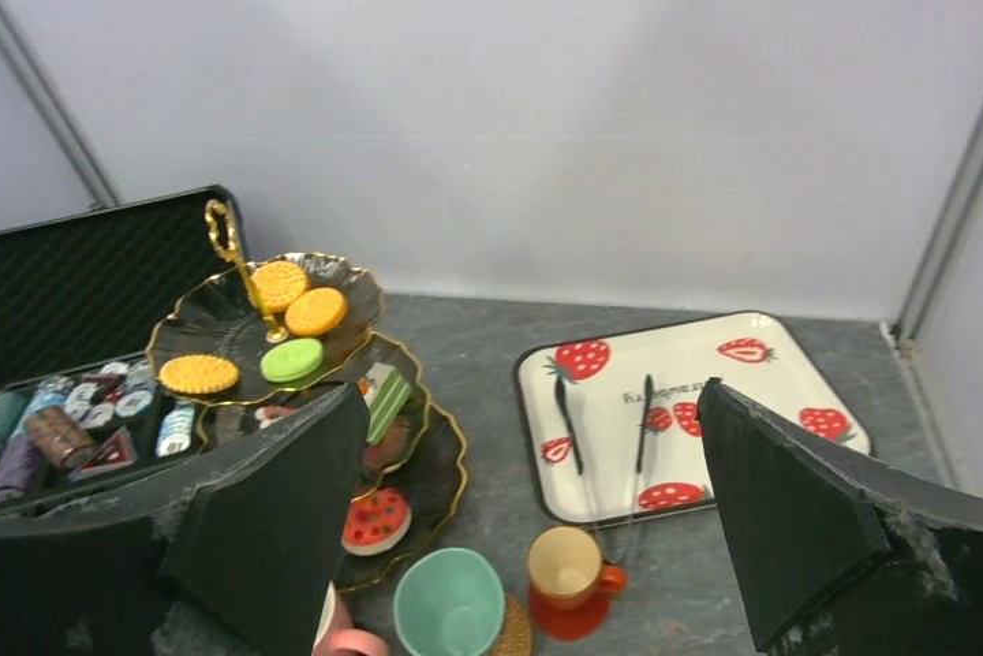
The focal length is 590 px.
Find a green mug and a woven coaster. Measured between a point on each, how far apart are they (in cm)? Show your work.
Green mug: pixel (449, 591), depth ≈ 49.7 cm
Woven coaster: pixel (518, 622), depth ≈ 50.6 cm
Gap across the image ≈ 6.5 cm
Depth gap = 50.6 - 49.7 = 0.9 cm
Total distance = sqrt(gap across the image^2 + depth gap^2) = sqrt(6.5^2 + 0.9^2) = 6.6 cm
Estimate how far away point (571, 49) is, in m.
0.66
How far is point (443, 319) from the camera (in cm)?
84.9
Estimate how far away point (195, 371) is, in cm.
41.7
